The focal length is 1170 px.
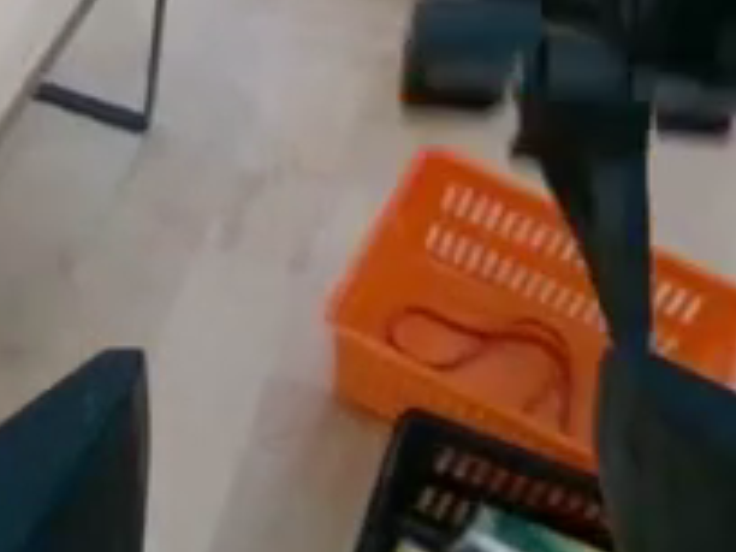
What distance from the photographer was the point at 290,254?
52.9cm

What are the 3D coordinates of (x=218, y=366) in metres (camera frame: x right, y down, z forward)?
(-0.063, 0.037, 0.485)

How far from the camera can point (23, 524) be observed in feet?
0.231

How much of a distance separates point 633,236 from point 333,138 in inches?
10.98

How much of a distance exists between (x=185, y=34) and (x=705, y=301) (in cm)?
28.9

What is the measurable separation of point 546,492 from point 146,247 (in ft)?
0.658

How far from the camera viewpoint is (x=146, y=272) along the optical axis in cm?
50.6

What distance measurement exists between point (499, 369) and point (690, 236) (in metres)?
0.143

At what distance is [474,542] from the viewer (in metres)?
0.435

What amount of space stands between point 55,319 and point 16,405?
43mm

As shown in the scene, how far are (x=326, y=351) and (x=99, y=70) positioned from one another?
0.624 feet

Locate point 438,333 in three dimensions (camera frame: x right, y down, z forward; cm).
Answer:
(2.9, 2.4, 51.8)

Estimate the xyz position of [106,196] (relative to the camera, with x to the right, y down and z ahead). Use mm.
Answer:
(-120, -37, 526)

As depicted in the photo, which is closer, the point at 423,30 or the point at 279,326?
the point at 423,30

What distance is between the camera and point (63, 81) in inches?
22.03

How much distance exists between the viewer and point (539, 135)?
1.079 feet

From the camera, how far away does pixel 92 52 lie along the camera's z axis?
1.889 ft

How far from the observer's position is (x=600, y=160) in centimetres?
31.9

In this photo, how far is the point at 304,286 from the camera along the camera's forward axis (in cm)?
52.0
